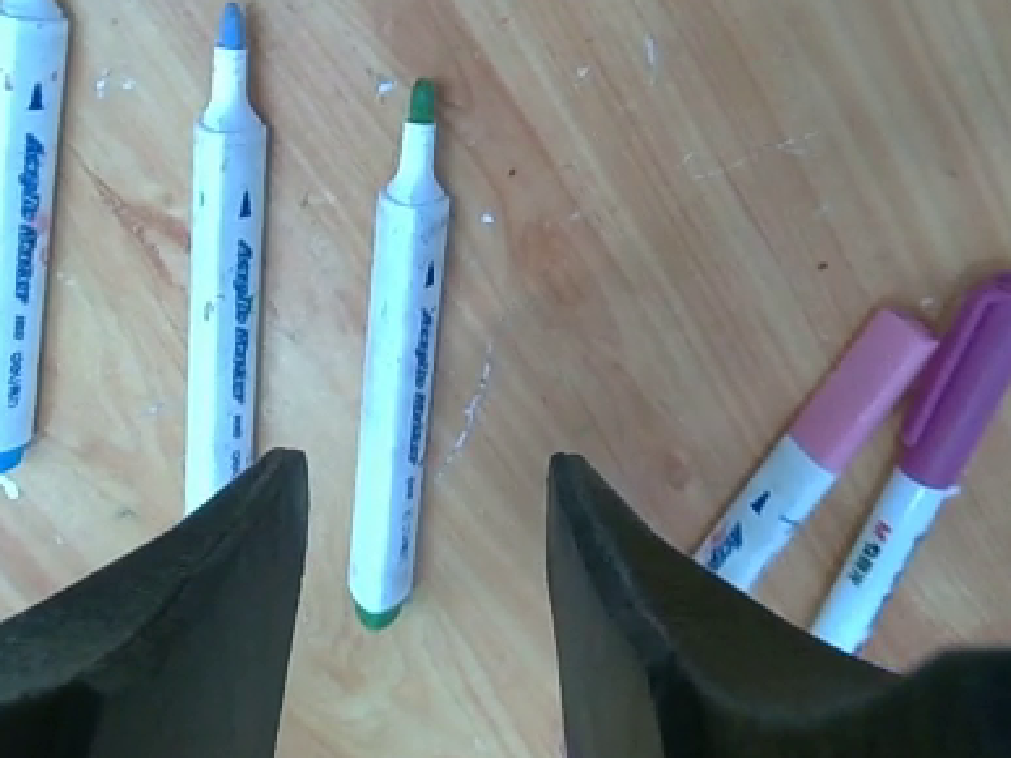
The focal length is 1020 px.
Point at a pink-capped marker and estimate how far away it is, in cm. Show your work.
Pixel: (965, 380)
Opposite edges: (901, 441), (959, 472)
Apparent span = √((959 − 901)² + (472 − 441)²) = 66 px
Actual span ≈ 1.2 cm
Depth = focal length × actual span / apparent span = 1020 × 1.2 / 66 = 18.5 cm
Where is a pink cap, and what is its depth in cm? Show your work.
Pixel: (889, 351)
Opposite edges: (811, 455), (914, 319)
Apparent span = √((914 − 811)² + (455 − 319)²) = 171 px
Actual span ≈ 3.1 cm
Depth = focal length × actual span / apparent span = 1020 × 3.1 / 171 = 18.5 cm
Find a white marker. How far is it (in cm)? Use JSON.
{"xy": [24, 24], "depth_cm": 16.7}
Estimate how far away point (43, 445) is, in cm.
21.3
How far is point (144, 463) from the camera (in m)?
0.213
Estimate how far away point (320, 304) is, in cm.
19.5
